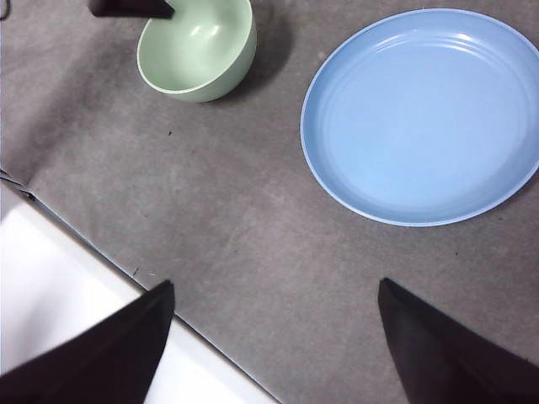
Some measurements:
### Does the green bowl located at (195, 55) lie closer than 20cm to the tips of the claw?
Nope.

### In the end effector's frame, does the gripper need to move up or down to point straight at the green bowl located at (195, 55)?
Move up.

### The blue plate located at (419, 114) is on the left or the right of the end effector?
Right for the blue plate located at (419, 114).

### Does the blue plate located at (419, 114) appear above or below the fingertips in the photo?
In the photo, the blue plate located at (419, 114) is above the fingertips.

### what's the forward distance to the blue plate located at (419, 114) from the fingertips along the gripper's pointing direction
Estimated 0.243m.

